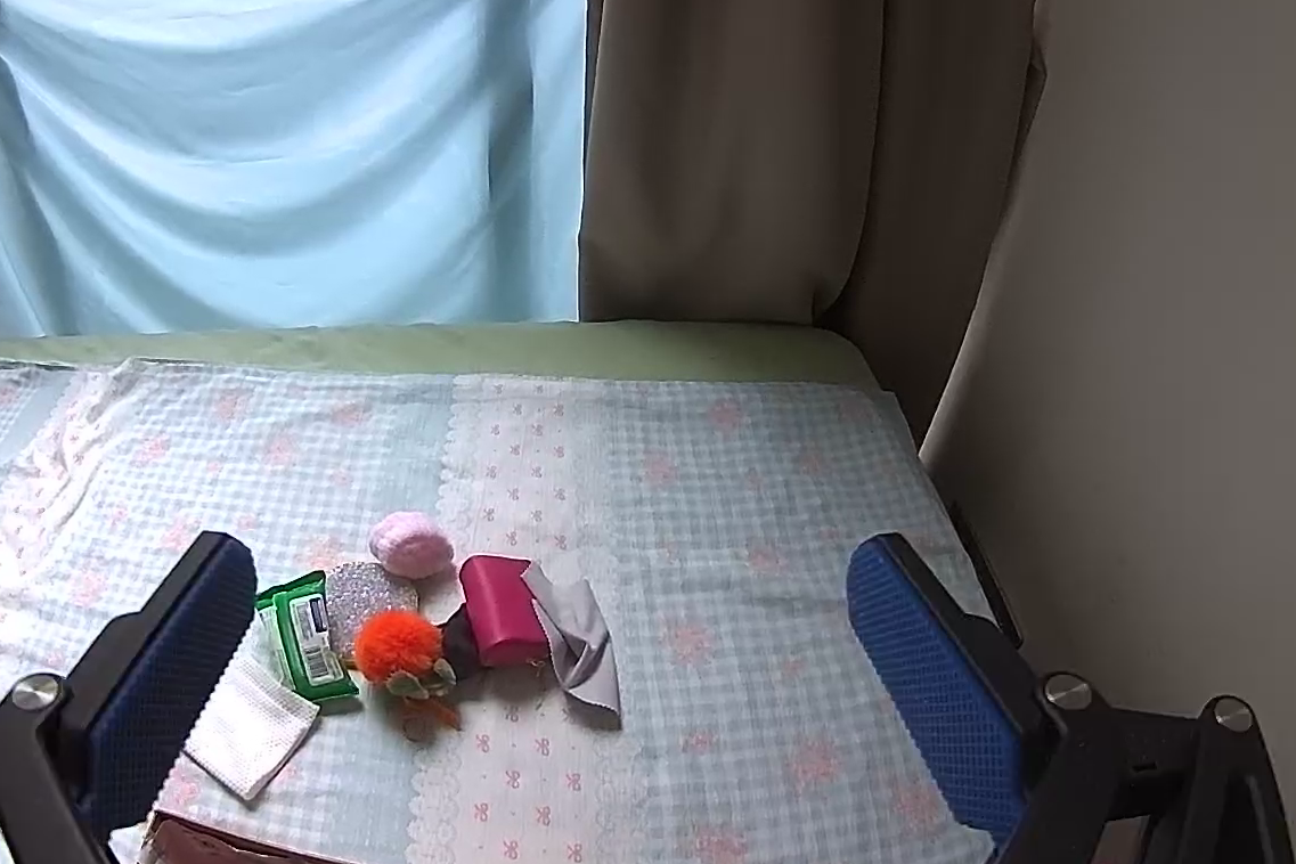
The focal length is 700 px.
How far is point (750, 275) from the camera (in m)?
0.909
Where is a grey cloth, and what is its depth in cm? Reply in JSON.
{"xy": [575, 625], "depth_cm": 58.3}
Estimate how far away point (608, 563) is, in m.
0.641
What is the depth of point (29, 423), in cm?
77.6
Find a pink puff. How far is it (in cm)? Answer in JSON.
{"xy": [409, 541], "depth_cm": 60.4}
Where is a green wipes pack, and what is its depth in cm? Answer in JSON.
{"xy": [295, 609], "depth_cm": 54.6}
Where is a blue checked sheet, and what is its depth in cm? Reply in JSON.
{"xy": [771, 830], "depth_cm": 41.7}
